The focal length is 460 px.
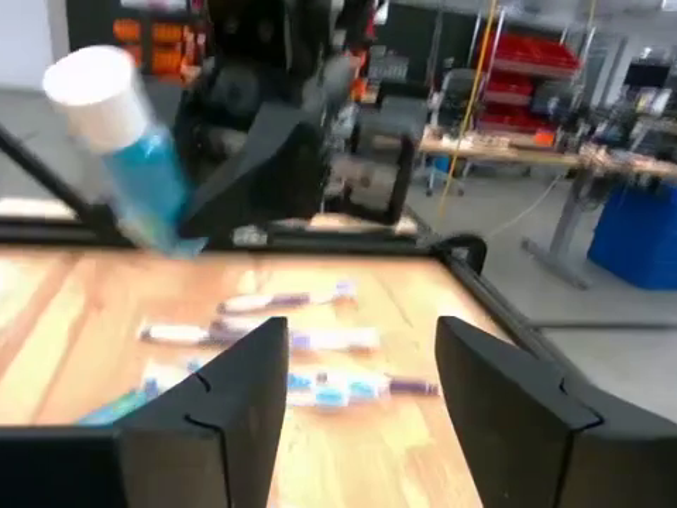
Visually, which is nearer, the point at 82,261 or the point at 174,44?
the point at 82,261

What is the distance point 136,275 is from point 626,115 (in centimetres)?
564.4

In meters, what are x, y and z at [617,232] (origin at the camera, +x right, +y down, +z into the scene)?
(1.861, -0.145, 3.101)

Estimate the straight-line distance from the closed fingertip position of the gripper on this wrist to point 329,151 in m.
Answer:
0.129

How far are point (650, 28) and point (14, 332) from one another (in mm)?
6519

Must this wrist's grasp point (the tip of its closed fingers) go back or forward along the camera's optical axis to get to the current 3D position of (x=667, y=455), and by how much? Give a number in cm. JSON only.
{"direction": "back", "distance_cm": 6.5}

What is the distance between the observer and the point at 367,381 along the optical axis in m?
0.452

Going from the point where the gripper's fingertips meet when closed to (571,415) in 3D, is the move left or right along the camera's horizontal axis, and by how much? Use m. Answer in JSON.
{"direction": "right", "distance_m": 0.025}

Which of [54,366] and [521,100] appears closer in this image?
[54,366]

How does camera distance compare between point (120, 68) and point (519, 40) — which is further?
point (519, 40)

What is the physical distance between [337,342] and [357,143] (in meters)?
0.321

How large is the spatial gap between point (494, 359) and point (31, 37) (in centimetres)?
580.2

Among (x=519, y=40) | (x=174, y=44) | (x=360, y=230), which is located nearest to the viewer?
(x=360, y=230)

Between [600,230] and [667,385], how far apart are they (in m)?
1.491

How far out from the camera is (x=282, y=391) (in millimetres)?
96

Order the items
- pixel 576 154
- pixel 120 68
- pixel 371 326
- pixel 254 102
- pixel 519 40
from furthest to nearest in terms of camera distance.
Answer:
pixel 519 40 → pixel 576 154 → pixel 371 326 → pixel 254 102 → pixel 120 68

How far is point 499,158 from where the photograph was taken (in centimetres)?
238.3

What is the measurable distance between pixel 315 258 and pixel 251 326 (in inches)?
8.59

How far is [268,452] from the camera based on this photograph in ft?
0.274

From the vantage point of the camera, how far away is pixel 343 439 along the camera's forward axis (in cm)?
38.2

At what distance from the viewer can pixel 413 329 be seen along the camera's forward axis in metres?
0.556

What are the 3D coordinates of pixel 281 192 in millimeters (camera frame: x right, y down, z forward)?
(-28, -30, 221)

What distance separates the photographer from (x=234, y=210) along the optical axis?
0.628 feet

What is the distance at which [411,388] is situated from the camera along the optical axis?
452 millimetres

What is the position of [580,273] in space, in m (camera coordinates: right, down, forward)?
(1.615, 0.128, 3.094)

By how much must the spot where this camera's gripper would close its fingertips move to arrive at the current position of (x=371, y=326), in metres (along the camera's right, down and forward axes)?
(0.034, 0.069, 0.441)

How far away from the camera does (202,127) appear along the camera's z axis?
9.28 inches
